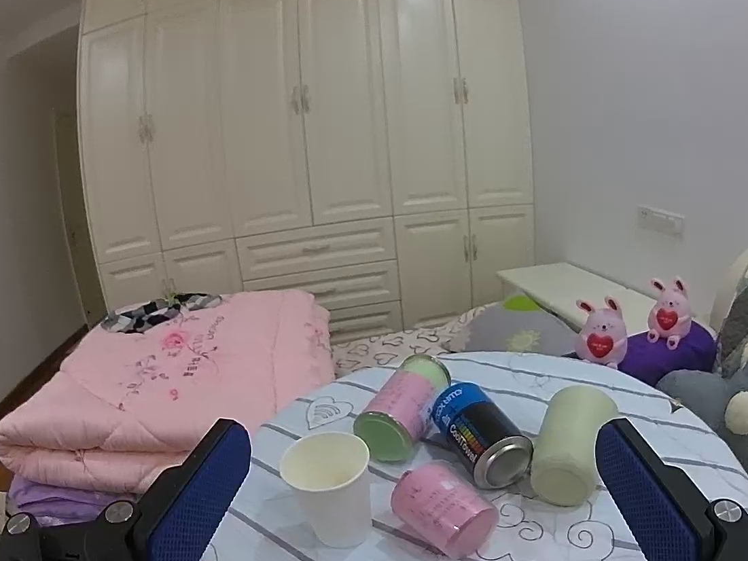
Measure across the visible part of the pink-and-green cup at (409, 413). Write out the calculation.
Actual size ≈ 6.3 cm
Opposite edges: (380, 389), (426, 427)
Apparent size = √((426 - 380)² + (427 - 389)²) = 60 px
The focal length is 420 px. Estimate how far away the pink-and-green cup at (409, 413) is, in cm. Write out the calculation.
Depth = focal length × actual size / apparent size = 420 × 6.3 / 60 = 44.1 cm
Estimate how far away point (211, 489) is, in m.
0.08
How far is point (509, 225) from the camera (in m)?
2.22
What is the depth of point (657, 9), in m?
1.02
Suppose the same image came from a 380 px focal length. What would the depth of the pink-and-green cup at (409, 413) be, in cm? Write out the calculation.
Depth = focal length × actual size / apparent size = 380 × 6.3 / 60 = 39.9 cm
